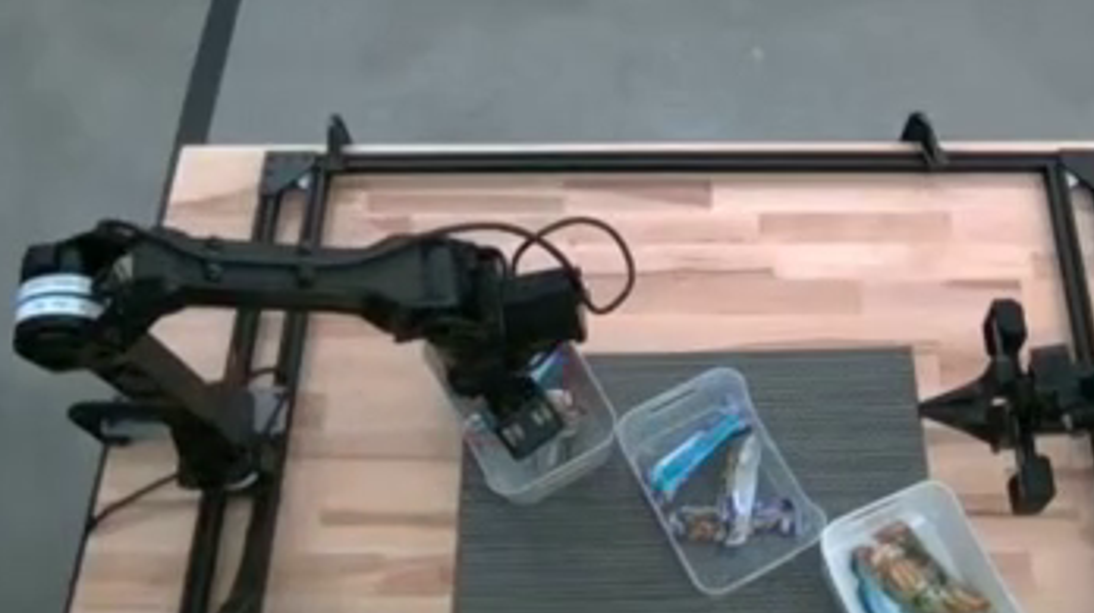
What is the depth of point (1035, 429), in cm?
86.8
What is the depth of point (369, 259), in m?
0.732
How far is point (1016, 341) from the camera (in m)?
0.900
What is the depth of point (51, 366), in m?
0.685
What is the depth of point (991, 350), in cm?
94.1
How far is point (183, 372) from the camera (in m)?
0.846
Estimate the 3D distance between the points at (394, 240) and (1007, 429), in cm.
52.7
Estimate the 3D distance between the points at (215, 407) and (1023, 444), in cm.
71.5
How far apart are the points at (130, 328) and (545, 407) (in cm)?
33.5
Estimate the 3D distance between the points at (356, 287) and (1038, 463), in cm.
56.4
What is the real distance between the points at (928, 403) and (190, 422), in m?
0.647
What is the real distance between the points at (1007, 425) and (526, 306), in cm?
41.8
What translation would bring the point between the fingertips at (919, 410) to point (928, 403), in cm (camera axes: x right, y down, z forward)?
0.7, -0.6, -0.5
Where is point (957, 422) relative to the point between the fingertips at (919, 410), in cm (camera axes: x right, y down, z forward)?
3.1, 1.0, -0.8
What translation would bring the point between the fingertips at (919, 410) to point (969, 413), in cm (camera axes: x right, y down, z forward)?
3.9, 0.1, -1.9
